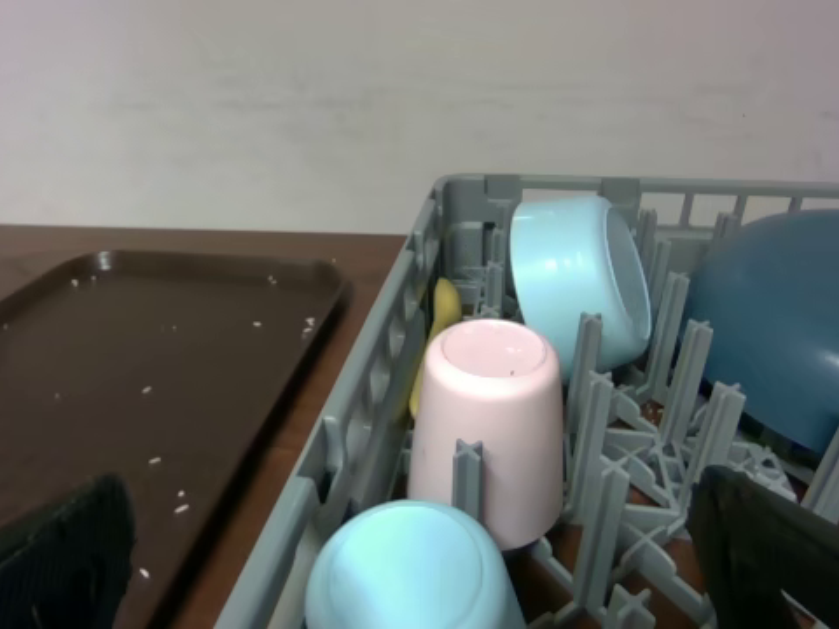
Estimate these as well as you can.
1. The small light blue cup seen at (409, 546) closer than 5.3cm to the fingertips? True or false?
False.
